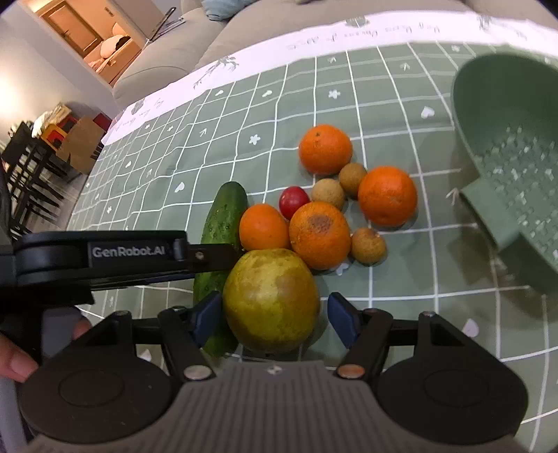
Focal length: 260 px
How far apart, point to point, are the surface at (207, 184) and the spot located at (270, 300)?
190 mm
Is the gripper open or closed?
Open, around an orange fruit
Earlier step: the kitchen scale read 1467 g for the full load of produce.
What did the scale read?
1467 g
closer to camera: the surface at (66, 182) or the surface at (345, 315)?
The surface at (345, 315)
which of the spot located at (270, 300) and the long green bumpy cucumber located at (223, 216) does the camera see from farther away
The long green bumpy cucumber
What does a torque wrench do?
It tightens a fastener to a chosen torque.
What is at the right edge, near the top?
A green bowl or colander
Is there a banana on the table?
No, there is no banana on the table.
